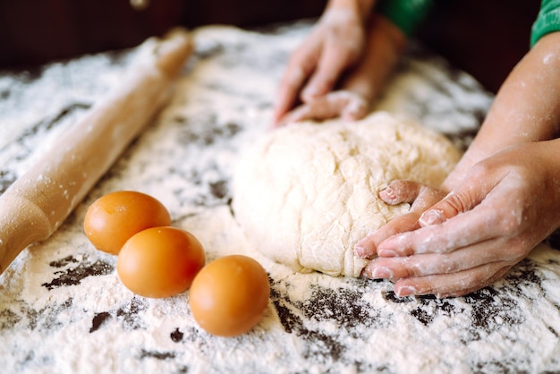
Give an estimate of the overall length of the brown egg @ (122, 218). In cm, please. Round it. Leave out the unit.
6
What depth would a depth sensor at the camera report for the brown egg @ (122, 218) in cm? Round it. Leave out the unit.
47
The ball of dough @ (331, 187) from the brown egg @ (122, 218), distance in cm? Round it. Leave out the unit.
14
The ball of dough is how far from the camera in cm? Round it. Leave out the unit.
48
